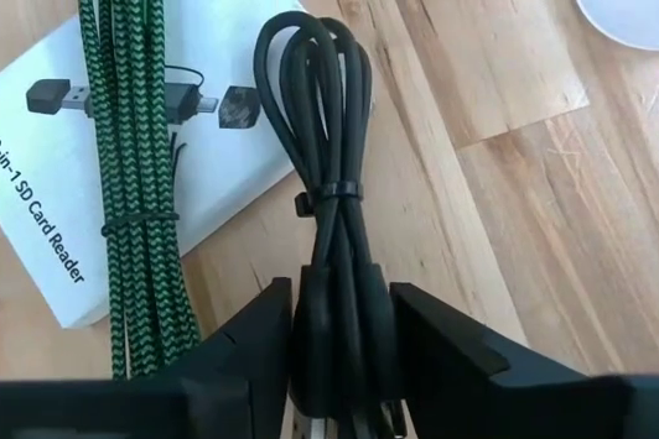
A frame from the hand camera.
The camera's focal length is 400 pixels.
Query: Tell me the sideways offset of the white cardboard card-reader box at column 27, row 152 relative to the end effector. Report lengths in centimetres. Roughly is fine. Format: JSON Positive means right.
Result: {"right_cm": -10}
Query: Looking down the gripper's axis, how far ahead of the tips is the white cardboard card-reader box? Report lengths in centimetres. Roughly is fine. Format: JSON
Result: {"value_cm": 3}
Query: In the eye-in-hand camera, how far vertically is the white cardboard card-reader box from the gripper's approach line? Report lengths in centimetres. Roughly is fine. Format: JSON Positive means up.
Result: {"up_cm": 3}
